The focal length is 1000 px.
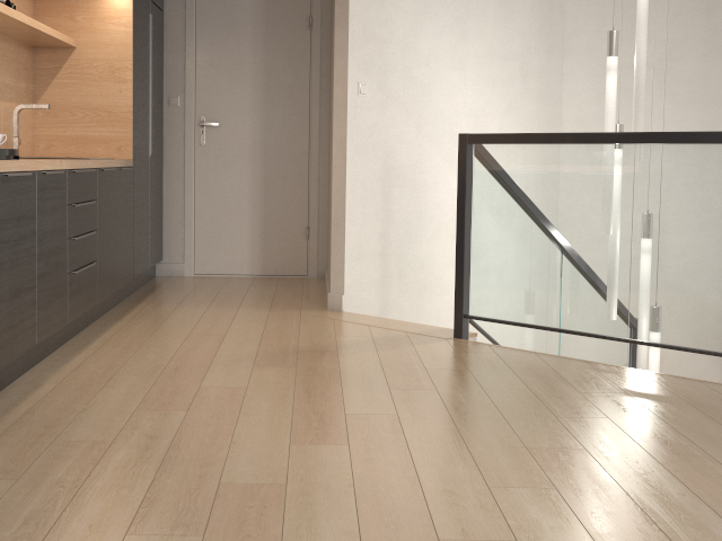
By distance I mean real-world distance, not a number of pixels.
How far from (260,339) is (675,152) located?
6.73 feet

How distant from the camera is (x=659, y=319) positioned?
168 inches

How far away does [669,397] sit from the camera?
12.5ft

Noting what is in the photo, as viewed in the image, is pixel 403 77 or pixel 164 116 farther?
pixel 164 116

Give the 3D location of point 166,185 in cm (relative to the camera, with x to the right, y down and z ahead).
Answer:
(-141, -62, 718)

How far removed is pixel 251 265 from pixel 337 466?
4.50 metres

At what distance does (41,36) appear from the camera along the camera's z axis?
532 cm

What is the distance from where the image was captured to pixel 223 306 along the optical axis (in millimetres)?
5843

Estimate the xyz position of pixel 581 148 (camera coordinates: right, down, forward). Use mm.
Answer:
(969, -541, 4446)

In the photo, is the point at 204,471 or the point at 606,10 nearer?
the point at 204,471

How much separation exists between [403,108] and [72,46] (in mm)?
2000

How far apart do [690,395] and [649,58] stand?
4005mm

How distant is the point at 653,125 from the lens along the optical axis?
7298mm

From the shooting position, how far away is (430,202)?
622 centimetres

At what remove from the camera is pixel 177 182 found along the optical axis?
718 cm

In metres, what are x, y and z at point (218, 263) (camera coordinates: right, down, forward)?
(-1.04, -0.05, 7.26)

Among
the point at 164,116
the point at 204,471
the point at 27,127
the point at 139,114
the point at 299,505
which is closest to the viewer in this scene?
the point at 299,505

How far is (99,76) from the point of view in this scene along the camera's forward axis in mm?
5873

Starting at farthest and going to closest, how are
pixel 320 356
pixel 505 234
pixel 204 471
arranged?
pixel 505 234 → pixel 320 356 → pixel 204 471

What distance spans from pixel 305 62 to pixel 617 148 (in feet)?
10.9

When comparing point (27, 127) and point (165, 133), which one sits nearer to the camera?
point (27, 127)

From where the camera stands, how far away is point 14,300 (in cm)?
361

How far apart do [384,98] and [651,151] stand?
1.99 metres
